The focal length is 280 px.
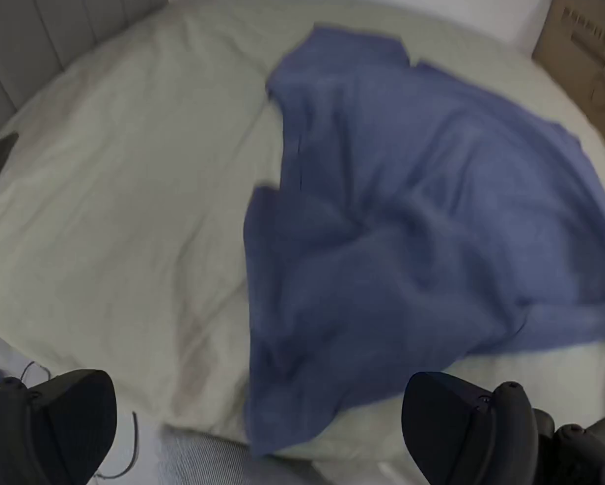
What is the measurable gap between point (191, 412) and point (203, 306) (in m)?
0.072

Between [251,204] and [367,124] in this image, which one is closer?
[251,204]

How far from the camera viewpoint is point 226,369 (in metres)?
0.161

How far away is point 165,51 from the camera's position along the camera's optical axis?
39.0cm

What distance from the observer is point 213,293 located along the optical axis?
185mm

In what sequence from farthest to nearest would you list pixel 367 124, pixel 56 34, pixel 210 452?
pixel 56 34, pixel 367 124, pixel 210 452

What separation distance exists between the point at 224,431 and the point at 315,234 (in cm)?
15.2

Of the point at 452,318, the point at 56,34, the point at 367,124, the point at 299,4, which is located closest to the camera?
the point at 452,318

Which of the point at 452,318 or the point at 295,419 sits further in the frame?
the point at 452,318

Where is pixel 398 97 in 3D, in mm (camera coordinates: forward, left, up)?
(336, -136, 193)

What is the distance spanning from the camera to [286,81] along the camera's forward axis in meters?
0.333

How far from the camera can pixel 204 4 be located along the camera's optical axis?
1.939 feet

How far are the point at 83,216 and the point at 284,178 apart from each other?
19.6 centimetres

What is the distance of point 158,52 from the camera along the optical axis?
0.390 metres

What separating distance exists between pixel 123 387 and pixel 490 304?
0.287m

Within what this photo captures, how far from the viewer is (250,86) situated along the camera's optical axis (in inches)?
12.70

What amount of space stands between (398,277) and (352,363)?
6.9 centimetres

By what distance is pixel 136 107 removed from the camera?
29.7cm

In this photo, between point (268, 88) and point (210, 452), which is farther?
point (268, 88)

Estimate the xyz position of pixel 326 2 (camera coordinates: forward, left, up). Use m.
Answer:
(0.611, -0.098, 0.687)

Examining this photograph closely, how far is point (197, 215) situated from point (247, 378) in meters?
0.134

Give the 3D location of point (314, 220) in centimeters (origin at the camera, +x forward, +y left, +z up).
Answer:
(21.9, -0.9, 1.7)

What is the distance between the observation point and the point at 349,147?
27.3cm
